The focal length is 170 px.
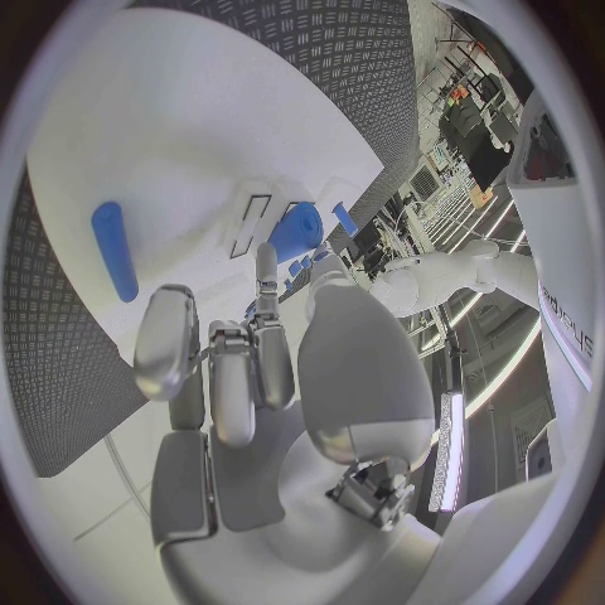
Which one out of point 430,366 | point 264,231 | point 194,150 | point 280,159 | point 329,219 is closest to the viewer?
point 194,150

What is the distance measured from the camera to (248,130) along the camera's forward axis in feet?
0.242

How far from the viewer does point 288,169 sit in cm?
12.0

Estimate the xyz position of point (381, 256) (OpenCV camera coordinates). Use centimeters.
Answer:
(93.8, -40.5, 172.2)

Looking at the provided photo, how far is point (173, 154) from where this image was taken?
0.055m

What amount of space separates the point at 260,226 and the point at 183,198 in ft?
0.217

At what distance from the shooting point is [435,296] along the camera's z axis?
0.329 metres

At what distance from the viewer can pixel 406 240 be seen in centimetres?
67.3

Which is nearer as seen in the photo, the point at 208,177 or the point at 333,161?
the point at 208,177

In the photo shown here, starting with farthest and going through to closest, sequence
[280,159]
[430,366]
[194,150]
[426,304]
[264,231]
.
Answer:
[430,366] → [426,304] → [264,231] → [280,159] → [194,150]

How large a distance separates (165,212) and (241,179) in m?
0.051

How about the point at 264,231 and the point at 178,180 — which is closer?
the point at 178,180

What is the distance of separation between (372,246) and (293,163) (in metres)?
1.918

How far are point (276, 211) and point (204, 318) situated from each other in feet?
0.546

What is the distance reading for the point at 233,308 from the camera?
0.283 m

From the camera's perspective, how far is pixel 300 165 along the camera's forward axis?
0.126 meters

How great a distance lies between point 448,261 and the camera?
322 millimetres

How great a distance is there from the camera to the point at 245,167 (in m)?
0.092

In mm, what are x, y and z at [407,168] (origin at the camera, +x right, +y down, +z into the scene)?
(325, -314, 374)

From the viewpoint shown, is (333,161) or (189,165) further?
(333,161)

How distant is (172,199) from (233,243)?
6.2 cm

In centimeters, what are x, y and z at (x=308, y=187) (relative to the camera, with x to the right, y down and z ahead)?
(1.2, -9.3, 15.7)

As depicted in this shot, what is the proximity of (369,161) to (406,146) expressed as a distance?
0.477ft
